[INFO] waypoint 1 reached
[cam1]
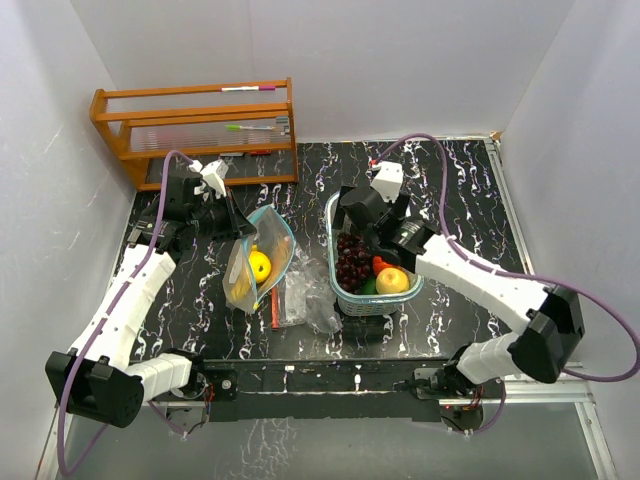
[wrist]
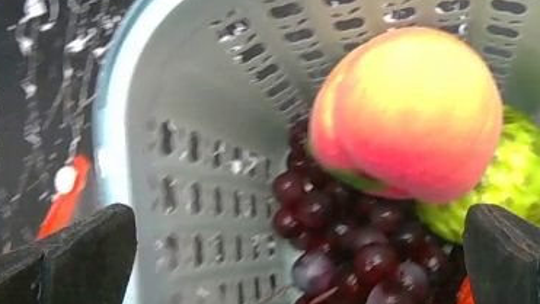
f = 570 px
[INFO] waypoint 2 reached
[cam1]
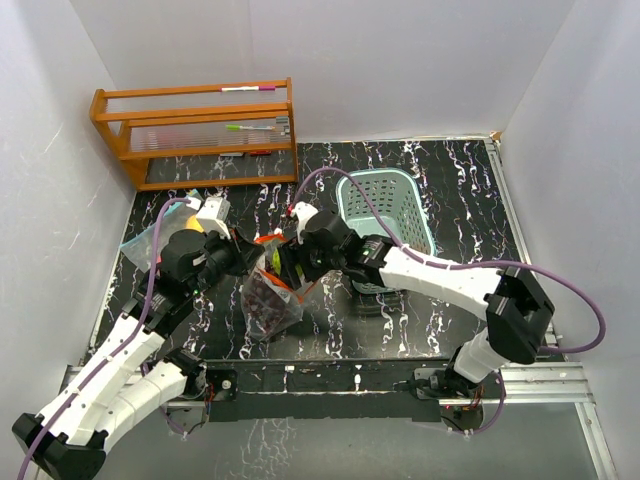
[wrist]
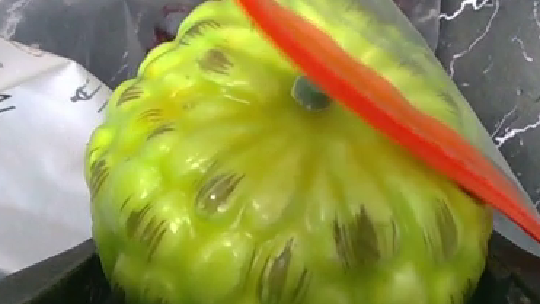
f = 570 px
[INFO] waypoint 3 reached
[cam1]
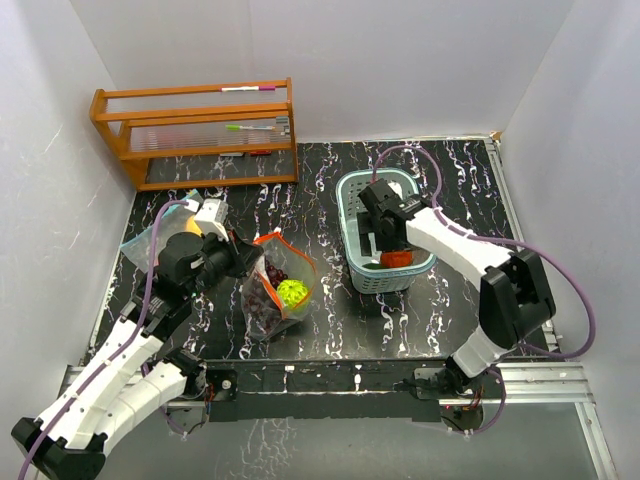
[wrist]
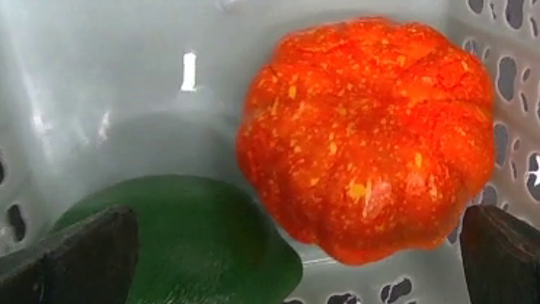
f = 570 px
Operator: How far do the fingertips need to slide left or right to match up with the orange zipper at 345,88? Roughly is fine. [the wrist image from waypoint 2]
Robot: Right 1 centimeter.
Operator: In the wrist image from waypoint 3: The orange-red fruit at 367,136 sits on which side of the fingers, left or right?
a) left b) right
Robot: b
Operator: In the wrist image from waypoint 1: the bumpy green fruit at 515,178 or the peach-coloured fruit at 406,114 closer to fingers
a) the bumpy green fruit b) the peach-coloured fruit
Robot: b
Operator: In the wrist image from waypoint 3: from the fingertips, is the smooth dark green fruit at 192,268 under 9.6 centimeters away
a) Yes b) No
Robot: a
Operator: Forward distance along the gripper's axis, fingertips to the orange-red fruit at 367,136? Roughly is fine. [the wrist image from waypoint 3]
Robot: 2 centimeters.
